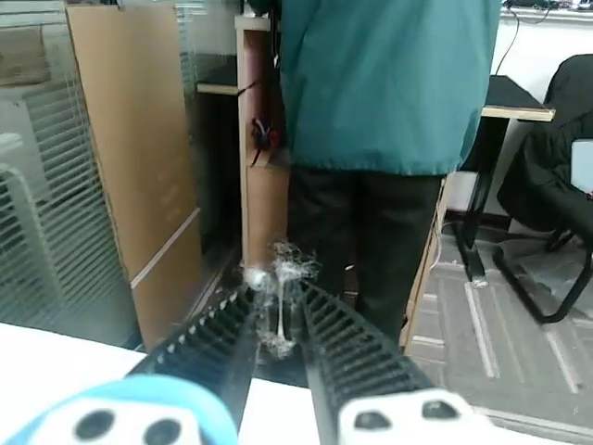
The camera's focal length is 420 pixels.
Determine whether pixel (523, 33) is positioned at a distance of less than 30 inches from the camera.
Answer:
No
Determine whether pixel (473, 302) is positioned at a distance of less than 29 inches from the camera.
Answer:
No
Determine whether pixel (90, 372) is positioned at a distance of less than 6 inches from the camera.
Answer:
No
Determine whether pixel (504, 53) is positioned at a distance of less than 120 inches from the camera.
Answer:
Yes
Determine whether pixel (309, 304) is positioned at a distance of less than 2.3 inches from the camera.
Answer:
No
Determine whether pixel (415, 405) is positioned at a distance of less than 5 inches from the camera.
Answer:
Yes
